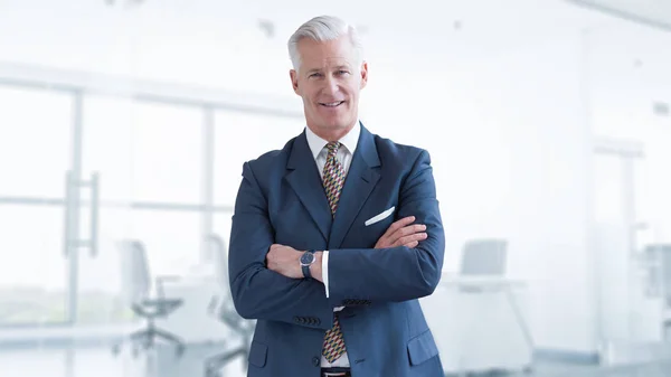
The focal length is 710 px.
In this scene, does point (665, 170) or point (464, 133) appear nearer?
point (464, 133)

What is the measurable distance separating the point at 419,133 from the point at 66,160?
268 centimetres

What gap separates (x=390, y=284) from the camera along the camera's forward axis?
135cm

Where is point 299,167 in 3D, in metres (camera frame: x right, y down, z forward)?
(-0.07, -0.04, 1.47)

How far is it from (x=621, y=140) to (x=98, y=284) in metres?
5.08

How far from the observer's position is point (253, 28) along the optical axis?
5.99m

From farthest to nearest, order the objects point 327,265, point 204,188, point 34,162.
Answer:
point 204,188 → point 34,162 → point 327,265

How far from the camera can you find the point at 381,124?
5.64m

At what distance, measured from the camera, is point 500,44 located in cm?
627

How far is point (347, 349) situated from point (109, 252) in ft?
13.8

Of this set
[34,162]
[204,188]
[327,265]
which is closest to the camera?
[327,265]

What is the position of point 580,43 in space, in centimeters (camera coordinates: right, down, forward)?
(249, -147, 722)

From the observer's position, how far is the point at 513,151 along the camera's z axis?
20.3 feet

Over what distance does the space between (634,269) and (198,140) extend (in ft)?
14.2

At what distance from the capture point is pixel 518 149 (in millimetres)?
6234

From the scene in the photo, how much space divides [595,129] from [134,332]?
4809 millimetres

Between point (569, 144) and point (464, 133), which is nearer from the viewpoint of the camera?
point (464, 133)

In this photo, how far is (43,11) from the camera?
16.7ft

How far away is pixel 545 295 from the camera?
6.59 metres

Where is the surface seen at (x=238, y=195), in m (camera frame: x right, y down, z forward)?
(-0.21, 0.01, 1.53)

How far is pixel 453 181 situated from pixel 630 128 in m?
2.38

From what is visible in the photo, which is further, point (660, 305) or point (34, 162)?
point (660, 305)

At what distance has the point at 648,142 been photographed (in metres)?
6.97
